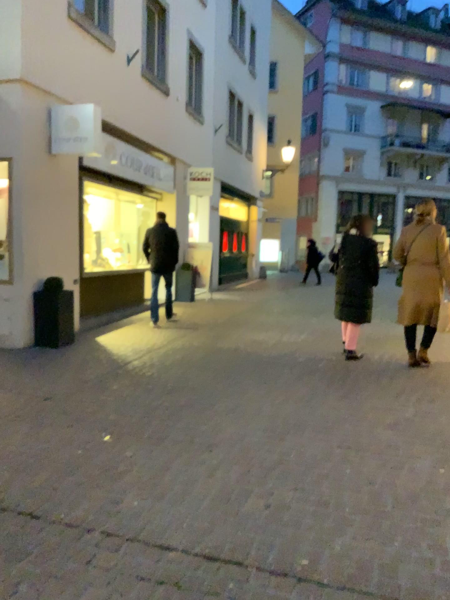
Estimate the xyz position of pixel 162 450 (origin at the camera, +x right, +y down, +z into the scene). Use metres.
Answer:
(-0.39, 0.98, 3.14)

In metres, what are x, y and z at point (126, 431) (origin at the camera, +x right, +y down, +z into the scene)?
(-0.68, 0.96, 3.48)

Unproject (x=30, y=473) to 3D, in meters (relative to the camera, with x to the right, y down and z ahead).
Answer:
(-1.12, 1.04, 2.88)

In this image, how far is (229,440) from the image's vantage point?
10.7 ft

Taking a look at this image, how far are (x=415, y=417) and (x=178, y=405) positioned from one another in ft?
5.87

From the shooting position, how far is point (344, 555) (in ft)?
6.63

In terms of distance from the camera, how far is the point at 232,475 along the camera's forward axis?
277 centimetres

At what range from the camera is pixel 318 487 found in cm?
259

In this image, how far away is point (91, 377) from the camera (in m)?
4.93

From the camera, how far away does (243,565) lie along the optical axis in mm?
1987

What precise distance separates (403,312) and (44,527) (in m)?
3.69

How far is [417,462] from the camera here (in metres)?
2.85

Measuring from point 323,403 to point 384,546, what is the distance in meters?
1.92

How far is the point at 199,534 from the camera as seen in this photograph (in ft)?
7.27

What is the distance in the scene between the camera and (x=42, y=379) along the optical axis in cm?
489

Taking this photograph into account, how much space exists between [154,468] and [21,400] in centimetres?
191
